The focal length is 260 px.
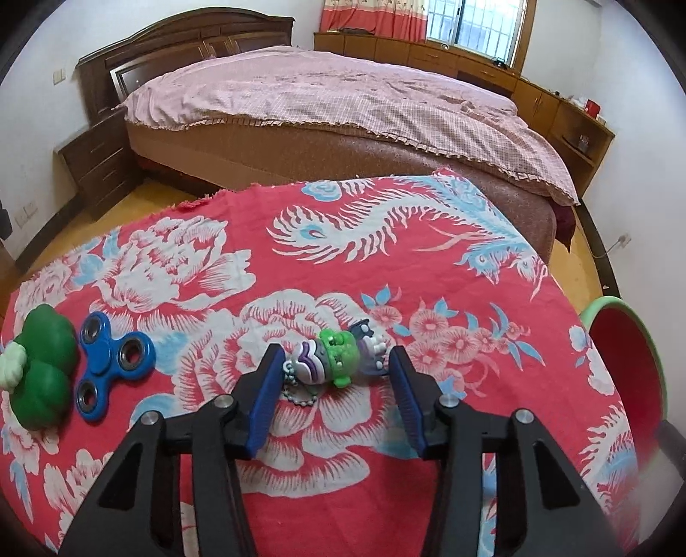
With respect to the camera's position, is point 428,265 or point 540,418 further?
point 428,265

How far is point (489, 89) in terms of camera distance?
1767mm

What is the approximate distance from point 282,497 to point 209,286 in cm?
12.5

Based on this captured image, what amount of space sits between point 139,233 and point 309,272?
0.512 feet

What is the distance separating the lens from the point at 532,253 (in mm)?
192

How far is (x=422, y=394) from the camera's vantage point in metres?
0.082

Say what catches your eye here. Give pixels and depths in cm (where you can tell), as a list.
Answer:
- small toy figure keychain (332, 354): 11.2 cm
- red cloth (300, 429): 10.6 cm
- blue fidget spinner (109, 364)
- green squishy toy (41, 364)
- wide bed (335, 103): 59.3 cm

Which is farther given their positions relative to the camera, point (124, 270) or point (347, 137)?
point (347, 137)

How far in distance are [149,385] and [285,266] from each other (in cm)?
11.0

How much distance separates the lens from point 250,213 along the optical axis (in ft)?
0.629

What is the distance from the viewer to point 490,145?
48.4 cm

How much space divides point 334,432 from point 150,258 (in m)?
0.172

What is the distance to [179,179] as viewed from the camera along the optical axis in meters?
1.013

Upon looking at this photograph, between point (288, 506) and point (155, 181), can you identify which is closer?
point (288, 506)

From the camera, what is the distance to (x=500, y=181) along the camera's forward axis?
1.592ft

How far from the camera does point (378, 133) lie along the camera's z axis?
0.546 meters

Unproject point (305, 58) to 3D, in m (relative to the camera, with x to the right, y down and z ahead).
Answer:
(-0.244, -1.624, 1.378)

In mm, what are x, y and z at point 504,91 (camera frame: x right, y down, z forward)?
(1637, -1905, 1694)
